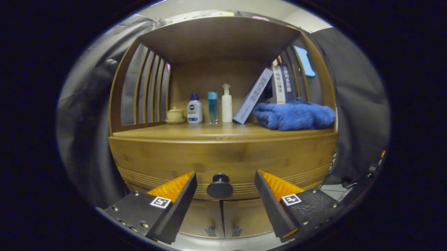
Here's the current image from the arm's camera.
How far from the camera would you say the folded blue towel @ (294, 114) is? 19 centimeters
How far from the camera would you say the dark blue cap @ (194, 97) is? 43 centimeters
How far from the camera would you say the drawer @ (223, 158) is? 17 centimeters
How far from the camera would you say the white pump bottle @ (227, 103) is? 46 centimeters
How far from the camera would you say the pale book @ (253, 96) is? 35 centimeters
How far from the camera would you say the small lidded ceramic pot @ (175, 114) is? 43 centimeters
